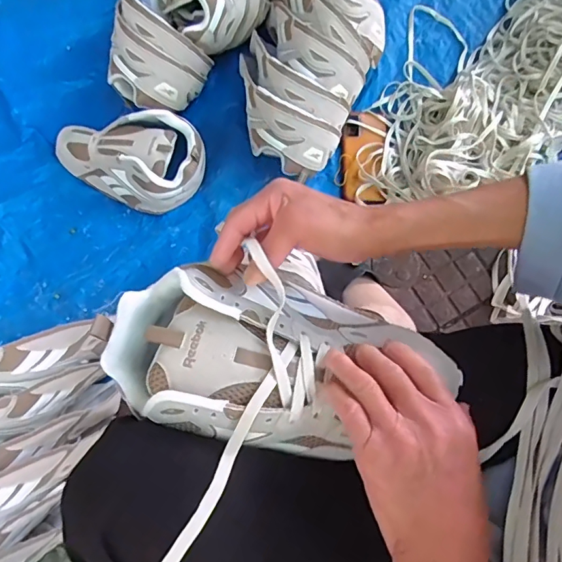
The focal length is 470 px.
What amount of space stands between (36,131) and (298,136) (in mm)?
457

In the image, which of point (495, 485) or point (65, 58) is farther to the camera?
point (65, 58)

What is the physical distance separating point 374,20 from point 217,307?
58.6 cm

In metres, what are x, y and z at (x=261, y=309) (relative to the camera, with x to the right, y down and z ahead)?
(-0.014, 0.020, 0.337)

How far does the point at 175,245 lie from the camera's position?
0.742m

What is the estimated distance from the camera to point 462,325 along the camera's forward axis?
0.742m

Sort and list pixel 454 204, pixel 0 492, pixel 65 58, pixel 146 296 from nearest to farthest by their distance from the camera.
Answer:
pixel 454 204 < pixel 146 296 < pixel 0 492 < pixel 65 58

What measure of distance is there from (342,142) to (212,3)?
29.0cm

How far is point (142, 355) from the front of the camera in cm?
36.3

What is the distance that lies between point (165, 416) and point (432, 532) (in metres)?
0.176

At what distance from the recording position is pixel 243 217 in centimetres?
33.4

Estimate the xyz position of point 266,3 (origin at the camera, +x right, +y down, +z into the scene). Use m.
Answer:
(-0.024, -0.452, 0.763)

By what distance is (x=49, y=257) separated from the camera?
28.97 inches

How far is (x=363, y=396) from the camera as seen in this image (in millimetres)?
284

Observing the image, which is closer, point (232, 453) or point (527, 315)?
point (232, 453)

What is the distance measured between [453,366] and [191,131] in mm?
552

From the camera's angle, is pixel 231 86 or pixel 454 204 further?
pixel 231 86

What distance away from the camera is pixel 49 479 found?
562mm

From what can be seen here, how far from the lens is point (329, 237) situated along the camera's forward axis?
31.5cm

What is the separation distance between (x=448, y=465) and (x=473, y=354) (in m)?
0.174

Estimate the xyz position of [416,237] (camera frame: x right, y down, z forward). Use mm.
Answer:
(94, -30, 325)

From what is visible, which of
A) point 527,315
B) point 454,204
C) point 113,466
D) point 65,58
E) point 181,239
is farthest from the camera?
point 65,58

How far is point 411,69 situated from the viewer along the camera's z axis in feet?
2.704
